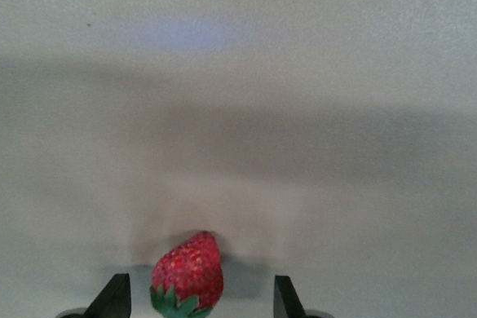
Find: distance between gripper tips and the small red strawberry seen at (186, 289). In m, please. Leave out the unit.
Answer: 0.035
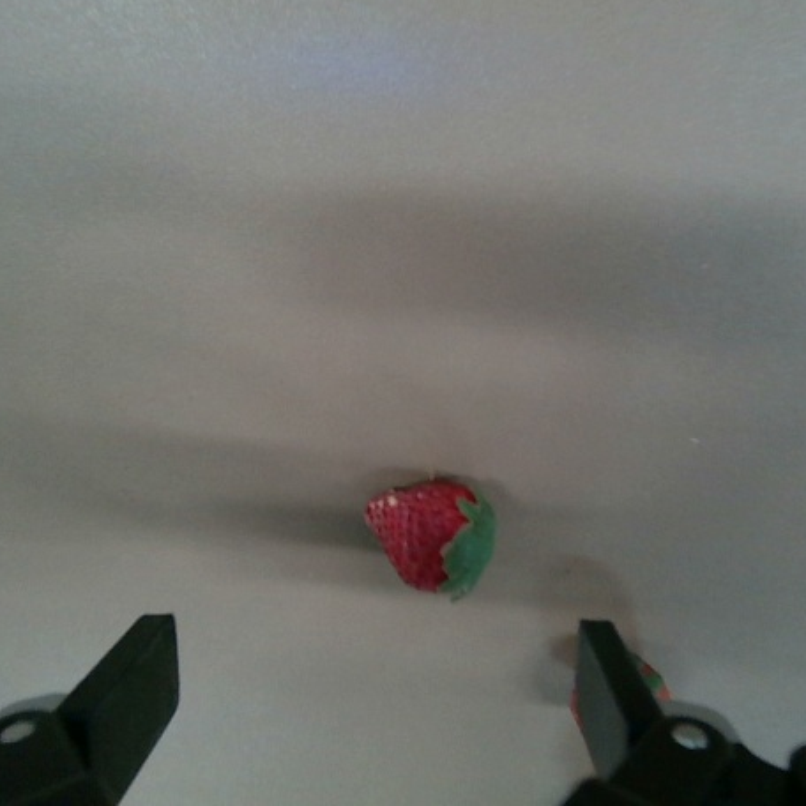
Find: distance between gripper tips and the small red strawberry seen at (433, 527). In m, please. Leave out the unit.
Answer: 0.035
